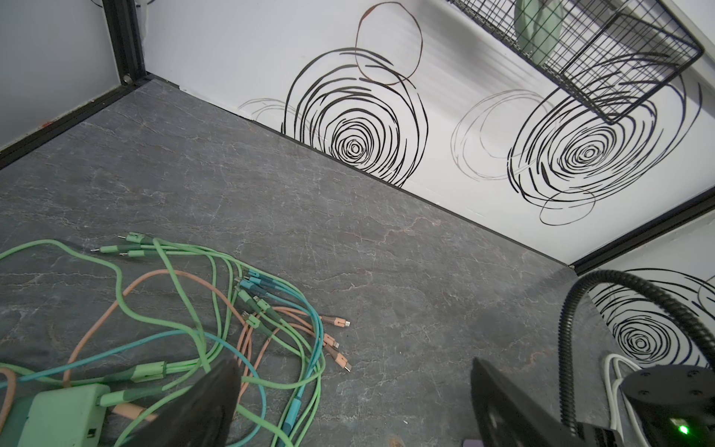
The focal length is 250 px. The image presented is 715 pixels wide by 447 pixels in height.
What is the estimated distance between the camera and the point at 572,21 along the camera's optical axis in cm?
38.4

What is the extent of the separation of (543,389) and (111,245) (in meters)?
0.636

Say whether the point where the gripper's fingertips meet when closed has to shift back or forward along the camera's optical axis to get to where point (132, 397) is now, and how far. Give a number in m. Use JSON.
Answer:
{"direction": "forward", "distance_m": 0.102}

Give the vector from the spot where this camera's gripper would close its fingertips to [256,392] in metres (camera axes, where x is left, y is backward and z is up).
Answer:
(0.097, -0.153, -0.103)

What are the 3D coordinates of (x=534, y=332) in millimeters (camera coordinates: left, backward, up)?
(-351, -486, -192)

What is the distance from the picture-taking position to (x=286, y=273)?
13.25 inches

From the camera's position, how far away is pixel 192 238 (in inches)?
12.19

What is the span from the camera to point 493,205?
64.7cm

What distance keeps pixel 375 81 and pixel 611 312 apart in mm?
836

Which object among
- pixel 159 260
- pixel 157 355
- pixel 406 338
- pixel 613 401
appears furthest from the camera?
pixel 613 401

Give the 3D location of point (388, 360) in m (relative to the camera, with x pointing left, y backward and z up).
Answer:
(-0.044, -0.327, -0.163)

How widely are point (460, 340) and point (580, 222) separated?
21.31 inches

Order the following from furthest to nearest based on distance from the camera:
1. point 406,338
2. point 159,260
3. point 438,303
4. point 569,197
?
point 569,197 → point 438,303 → point 406,338 → point 159,260

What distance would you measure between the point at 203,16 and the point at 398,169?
0.455 metres

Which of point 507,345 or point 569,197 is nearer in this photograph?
point 507,345

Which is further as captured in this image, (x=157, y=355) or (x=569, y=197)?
(x=569, y=197)

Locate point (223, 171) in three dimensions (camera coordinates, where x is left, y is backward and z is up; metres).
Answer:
(0.205, -0.390, 0.081)

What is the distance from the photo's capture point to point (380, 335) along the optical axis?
0.342 m

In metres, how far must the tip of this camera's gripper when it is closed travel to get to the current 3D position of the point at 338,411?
0.222

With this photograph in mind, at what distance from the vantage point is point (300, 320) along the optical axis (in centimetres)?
30.4

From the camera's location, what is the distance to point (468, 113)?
50.8cm

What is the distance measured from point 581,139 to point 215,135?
72.2cm

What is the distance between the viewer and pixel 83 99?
1.287ft

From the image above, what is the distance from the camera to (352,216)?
45.8 centimetres

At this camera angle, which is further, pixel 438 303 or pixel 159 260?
pixel 438 303

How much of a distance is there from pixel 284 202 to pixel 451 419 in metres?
0.367

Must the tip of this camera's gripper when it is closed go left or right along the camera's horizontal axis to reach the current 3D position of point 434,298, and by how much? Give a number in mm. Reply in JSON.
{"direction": "right", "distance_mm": 135}
